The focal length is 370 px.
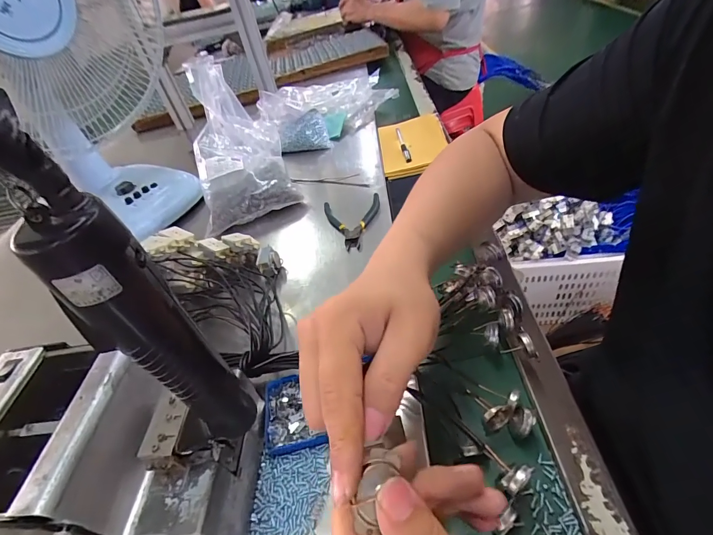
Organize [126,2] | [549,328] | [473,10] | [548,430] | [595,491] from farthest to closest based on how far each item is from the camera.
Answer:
[473,10] > [549,328] > [126,2] > [548,430] > [595,491]

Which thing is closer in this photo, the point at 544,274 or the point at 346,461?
the point at 346,461

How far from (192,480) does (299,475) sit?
94 millimetres

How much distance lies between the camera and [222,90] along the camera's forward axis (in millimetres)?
723

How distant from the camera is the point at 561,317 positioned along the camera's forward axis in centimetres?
119.9

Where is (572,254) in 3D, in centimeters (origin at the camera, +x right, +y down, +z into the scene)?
(62.1, -3.6, 107.3)

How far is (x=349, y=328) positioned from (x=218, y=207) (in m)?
0.488

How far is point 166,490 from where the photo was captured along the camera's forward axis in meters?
0.258

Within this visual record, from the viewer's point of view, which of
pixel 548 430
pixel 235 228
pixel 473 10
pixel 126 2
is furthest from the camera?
pixel 473 10

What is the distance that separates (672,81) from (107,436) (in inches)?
17.19

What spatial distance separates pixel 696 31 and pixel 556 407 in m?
0.297

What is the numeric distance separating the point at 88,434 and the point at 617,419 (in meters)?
0.424

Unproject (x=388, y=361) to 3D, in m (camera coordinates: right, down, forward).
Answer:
(0.016, 0.048, 0.191)

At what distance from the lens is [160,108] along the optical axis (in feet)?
3.497

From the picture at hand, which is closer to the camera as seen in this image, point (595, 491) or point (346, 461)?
point (346, 461)

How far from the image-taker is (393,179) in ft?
2.226

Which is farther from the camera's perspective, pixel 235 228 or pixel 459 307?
pixel 235 228

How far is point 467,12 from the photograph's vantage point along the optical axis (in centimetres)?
135.8

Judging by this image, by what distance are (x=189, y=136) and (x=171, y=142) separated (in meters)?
0.071

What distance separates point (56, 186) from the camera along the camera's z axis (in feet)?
0.467

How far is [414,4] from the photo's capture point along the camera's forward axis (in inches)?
51.70

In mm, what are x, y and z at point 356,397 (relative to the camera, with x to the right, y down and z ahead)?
(0, 61, 176)

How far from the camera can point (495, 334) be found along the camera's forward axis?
0.369m
